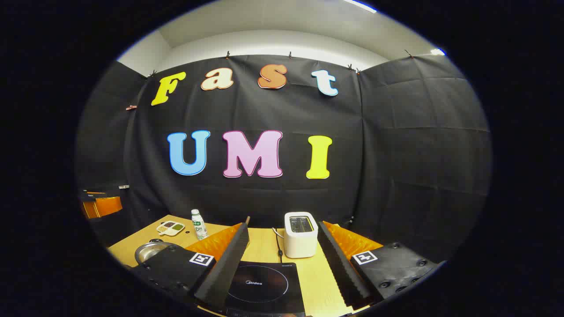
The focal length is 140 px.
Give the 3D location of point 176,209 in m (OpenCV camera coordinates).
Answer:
(-0.779, 0.393, 0.751)

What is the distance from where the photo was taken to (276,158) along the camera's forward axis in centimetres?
88.6

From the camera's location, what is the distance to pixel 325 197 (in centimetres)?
93.6

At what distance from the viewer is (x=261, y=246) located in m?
0.560

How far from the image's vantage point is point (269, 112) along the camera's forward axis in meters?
0.867

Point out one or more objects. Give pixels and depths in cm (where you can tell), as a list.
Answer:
- dark cable (280,252)
- white toaster (300,234): 44.6 cm
- cooktop (264,284)
- pot (150,251)

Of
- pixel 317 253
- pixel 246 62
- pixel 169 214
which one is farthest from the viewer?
pixel 246 62

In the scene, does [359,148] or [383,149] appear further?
[359,148]

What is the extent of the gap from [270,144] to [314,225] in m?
0.594

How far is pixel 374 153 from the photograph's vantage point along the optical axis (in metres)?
0.858

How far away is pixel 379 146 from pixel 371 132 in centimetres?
14.9

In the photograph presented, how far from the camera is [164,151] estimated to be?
0.709 metres

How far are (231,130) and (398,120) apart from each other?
1114 millimetres

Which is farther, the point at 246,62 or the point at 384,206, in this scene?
the point at 246,62

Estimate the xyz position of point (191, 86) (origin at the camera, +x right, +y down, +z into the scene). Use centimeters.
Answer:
(-69.9, -66.2, 75.9)

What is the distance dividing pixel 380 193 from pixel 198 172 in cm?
123.7

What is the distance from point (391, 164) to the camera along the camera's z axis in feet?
2.378

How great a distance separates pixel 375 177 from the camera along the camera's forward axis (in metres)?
0.832
